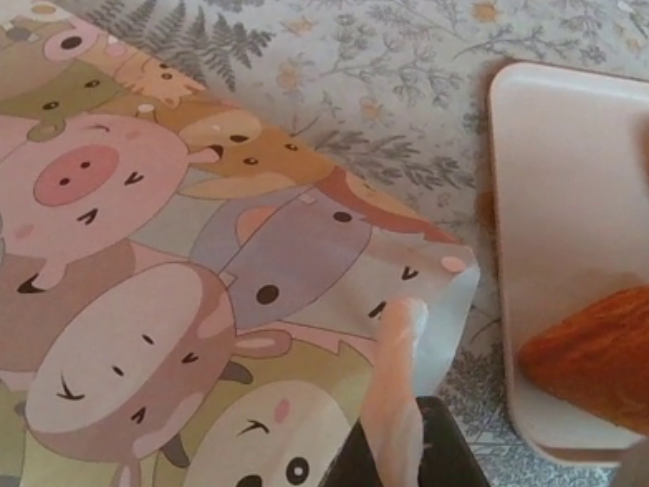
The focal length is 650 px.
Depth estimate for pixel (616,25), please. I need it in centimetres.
Somewhere near 48.9 centimetres.
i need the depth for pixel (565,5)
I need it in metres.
It's about 0.487 metres away.
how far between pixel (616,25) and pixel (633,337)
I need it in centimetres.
It's about 27.4 centimetres.
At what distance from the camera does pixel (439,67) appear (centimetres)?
Its depth is about 44.5 centimetres.
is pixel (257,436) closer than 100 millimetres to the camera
Nope.
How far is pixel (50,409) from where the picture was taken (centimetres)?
It's about 17.9 centimetres away.
